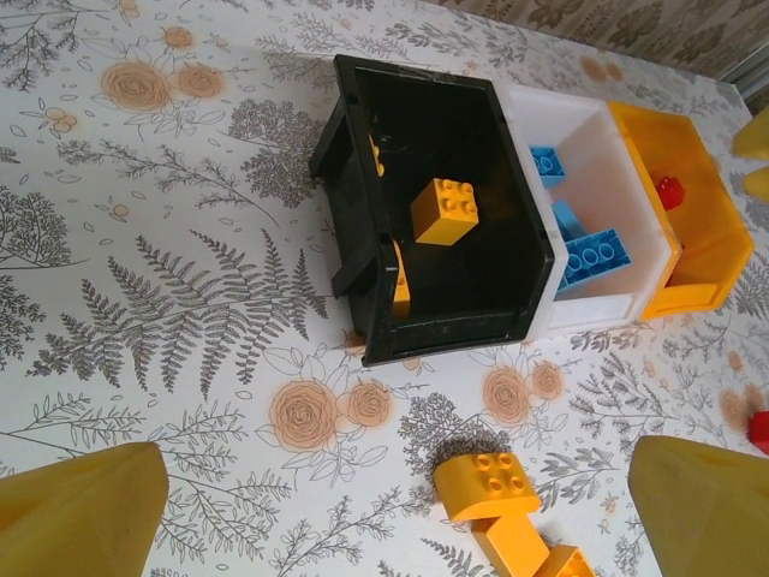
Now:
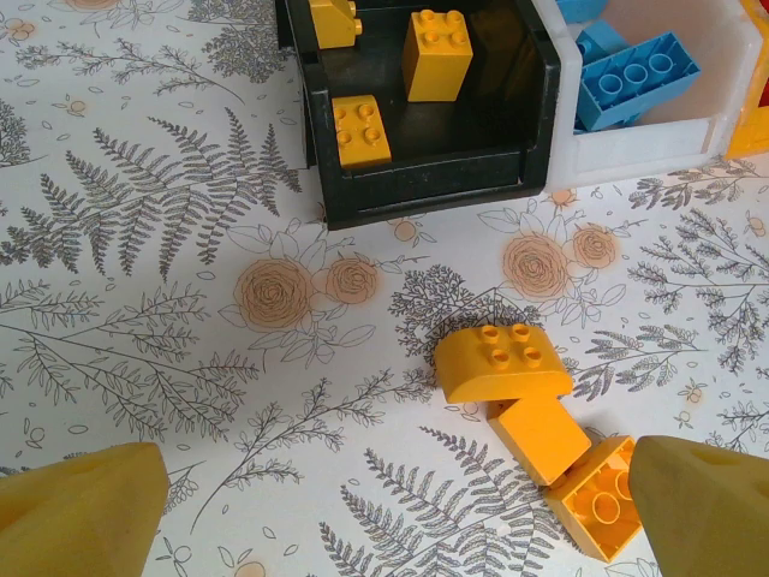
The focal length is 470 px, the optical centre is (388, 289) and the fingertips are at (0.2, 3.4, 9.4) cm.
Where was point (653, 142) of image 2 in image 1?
[597, 309]
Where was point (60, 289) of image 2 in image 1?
[101, 403]
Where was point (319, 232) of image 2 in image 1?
[342, 357]
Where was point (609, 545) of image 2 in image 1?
out of view
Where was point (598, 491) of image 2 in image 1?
out of view
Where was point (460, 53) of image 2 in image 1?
[469, 220]
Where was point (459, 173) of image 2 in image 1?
[469, 327]
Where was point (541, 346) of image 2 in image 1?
[520, 474]
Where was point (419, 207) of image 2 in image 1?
[436, 351]
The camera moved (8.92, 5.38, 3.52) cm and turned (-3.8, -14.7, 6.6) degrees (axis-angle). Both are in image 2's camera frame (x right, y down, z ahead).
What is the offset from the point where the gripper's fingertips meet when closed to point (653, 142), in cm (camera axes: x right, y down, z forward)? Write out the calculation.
Match in image 1: (597, 309)
Lens distortion: small
Corrected for the turn = (597, 309) rotated by (3.8, 14.7, -6.6) degrees = (764, 242)
Shift in x = 764 - 653 = 111 px
Pixels from centre = 764 - 388 = 376 px
Depth = (focal length * move right - pixels from centre * move ahead) / shift = (470 * 8.92 - 376 * 3.52) / 111 = (4192.4 - 1323.52) / 111 = 2868.88 / 111 = 25.8 cm
Right of the camera ~ 14.7 cm
Down from the camera ~ -8.2 cm
From the fingertips = (right, down, depth) - fingertips = (14.7, -8.2, 25.8) - (0.2, 3.4, 9.4) = (14.5, -11.6, 16.4) cm
Is that point where the fingertips would close? no
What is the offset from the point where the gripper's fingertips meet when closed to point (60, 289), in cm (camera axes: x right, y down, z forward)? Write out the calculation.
Match in image 1: (101, 403)
Lens distortion: small
Corrected for the turn = (101, 403) rotated by (3.8, 14.7, -6.6) degrees = (260, 382)
Shift in x = 260 - 60 = 200 px
Pixels from centre = 260 - 388 = -128 px
Depth = (focal length * move right - pixels from centre * move ahead) / shift = (470 * 8.92 - (-128) * 3.52) / 200 = (4192.4 - (-450.56)) / 200 = 4642.96 / 200 = 23.2 cm
Right of the camera ~ -16.4 cm
Down from the camera ~ 0.0 cm
From the fingertips = (right, down, depth) - fingertips = (-16.4, 0.0, 23.2) - (0.2, 3.4, 9.4) = (-16.6, -3.4, 13.8) cm
Is that point where the fingertips would close? no
